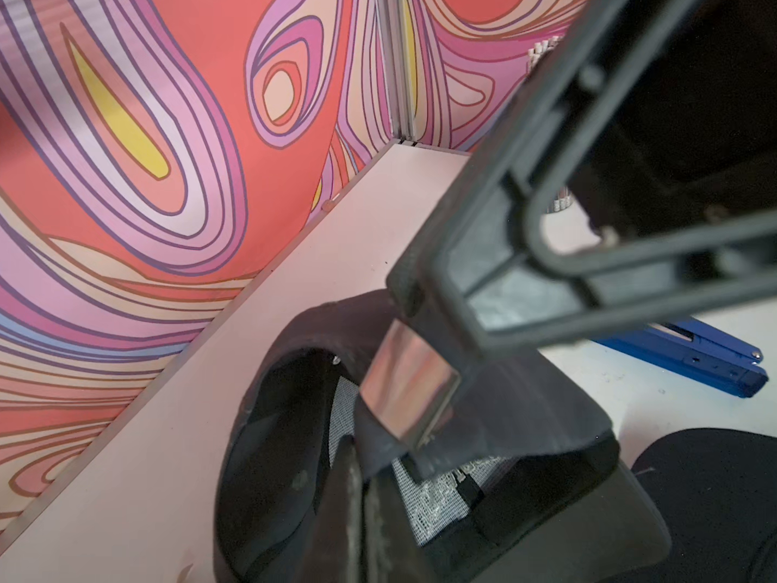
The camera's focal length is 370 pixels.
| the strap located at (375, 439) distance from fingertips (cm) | 2 |
